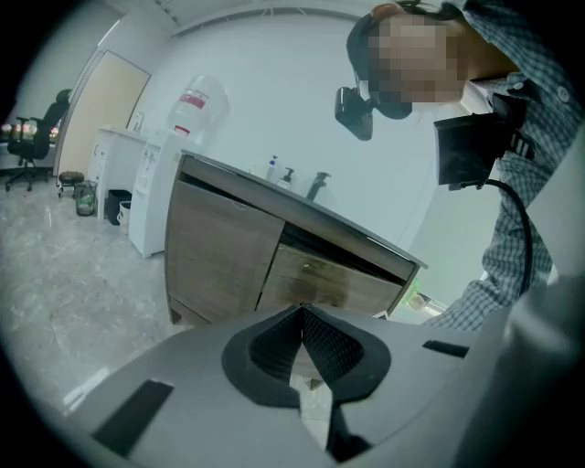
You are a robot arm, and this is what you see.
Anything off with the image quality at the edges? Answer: Yes, the corners go black and there's strong fisheye distortion.
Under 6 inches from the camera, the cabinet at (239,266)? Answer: nope
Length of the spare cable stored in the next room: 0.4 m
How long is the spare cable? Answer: The spare cable is listed as 0.4 m long.
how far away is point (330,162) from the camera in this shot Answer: In camera coordinates, point (330,162) has a depth of 28.4 inches.
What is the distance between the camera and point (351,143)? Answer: The camera depth at point (351,143) is 27.0 inches.
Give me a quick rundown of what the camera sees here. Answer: A fisheye view of a white-walled room with a shiny grey floor, with black gripper jaws at the bottom of the frame. A person in a checked shirt with a blurred face and head-mounted gear leans in on the right. Furniture and other items are spread along the wall behind.
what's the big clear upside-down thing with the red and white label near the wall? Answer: It's a large water bottle.
